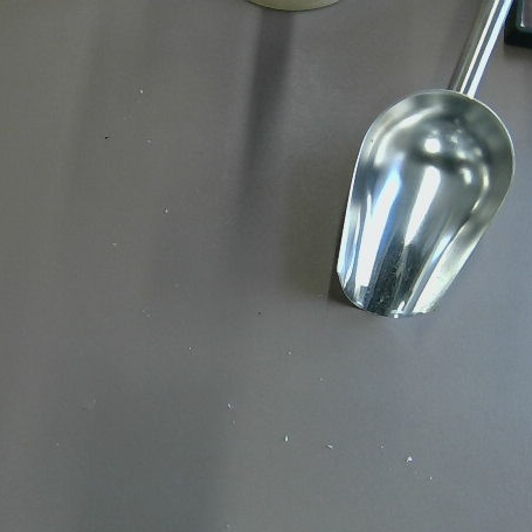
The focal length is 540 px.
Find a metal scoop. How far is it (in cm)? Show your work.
Position in the image: (423, 209)
Opposite edges: (377, 119), (505, 197)
Size in the image = sqrt((505 - 377)**2 + (197 - 119)**2) = 150 px
Actual size ~ 9.5 cm
Distance = focal length * actual size / size in the image = 540 * 9.5 / 150 = 34.2 cm
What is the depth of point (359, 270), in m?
0.358
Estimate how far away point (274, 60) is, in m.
0.401
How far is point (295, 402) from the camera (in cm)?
35.9
